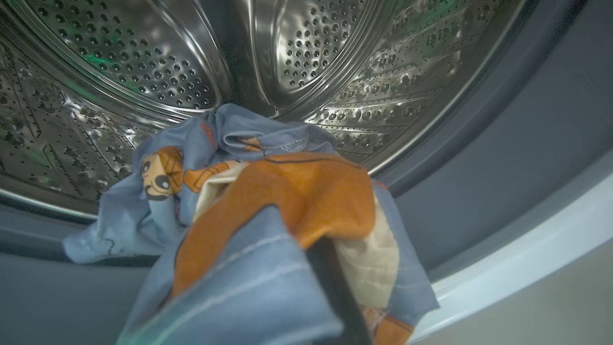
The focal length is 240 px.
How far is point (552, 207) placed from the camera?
0.295 ft

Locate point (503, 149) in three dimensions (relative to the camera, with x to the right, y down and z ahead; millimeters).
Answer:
(94, -8, 109)

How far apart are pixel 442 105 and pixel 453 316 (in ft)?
0.506

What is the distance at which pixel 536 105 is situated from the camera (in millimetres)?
98

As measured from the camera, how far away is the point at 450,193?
0.123m

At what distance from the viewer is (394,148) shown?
6.36 inches

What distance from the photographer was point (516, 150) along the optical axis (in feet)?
0.343

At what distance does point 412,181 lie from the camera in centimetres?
14.0

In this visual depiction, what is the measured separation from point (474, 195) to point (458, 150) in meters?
0.026

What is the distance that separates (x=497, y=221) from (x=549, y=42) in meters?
0.081

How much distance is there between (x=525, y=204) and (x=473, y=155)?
32 mm

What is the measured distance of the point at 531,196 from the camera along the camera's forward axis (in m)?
0.097

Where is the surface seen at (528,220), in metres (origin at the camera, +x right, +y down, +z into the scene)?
(0.093, 0.023, 0.094)

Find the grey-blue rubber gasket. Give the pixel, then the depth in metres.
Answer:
(502, 167), 0.108 metres

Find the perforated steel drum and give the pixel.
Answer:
(312, 57)

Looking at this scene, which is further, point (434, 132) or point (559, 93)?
point (434, 132)

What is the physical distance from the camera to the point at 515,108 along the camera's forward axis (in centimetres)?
10.6

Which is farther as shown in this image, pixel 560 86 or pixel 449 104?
pixel 449 104
